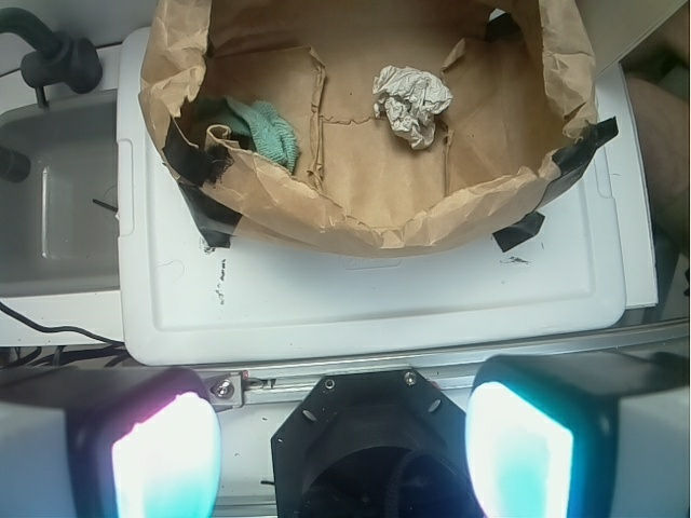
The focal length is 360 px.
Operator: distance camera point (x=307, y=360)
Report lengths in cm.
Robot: Approx. 28.3 cm.
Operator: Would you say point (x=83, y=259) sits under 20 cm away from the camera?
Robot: No.
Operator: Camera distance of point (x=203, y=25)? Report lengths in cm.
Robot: Approx. 18.9 cm.
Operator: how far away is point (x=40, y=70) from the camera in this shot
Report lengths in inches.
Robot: Approx. 10.8 in.
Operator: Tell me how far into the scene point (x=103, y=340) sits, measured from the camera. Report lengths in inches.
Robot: Approx. 11.9 in.
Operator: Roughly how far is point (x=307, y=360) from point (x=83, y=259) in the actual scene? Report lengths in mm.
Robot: Approx. 268 mm.
